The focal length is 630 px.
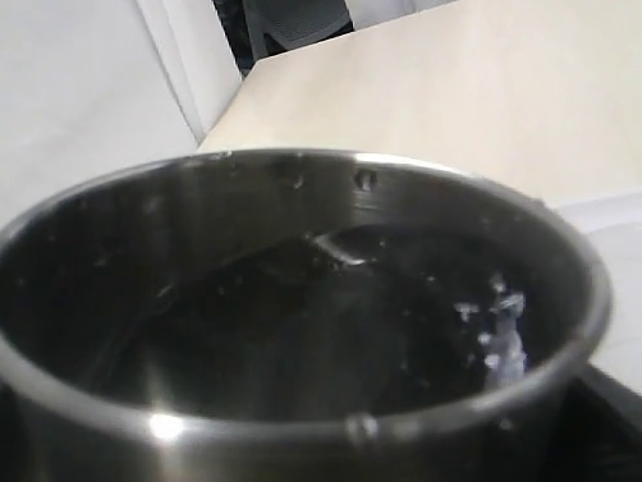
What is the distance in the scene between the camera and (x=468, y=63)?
27.83 inches

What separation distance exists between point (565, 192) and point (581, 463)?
407mm

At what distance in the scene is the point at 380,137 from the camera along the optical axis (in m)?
0.641

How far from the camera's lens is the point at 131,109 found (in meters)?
0.697

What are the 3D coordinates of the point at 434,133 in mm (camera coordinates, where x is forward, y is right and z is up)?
(608, 108, 103)

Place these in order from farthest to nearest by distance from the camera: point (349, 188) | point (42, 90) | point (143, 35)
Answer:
point (143, 35) > point (42, 90) > point (349, 188)

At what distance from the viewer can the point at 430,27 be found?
0.842 metres

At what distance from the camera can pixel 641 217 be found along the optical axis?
1.352 ft

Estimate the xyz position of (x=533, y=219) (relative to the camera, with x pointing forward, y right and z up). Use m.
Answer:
(0.114, 0.038, 0.004)

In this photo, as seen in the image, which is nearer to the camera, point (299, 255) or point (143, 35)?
point (299, 255)

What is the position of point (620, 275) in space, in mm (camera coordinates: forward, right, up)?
(379, 175, -20)

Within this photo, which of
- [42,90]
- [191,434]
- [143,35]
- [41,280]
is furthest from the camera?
[143,35]

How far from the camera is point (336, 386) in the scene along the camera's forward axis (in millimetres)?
148

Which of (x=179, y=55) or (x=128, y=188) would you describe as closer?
(x=128, y=188)

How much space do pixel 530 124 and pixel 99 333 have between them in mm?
499

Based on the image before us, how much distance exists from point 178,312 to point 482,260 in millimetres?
68

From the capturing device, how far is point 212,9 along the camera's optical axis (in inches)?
34.19

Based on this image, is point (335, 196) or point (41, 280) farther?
point (335, 196)

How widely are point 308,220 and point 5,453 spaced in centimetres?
7.9

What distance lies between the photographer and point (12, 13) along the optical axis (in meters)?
0.554

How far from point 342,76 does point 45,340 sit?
749mm

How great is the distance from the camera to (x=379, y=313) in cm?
14.6

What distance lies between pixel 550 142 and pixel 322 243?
1.405 ft
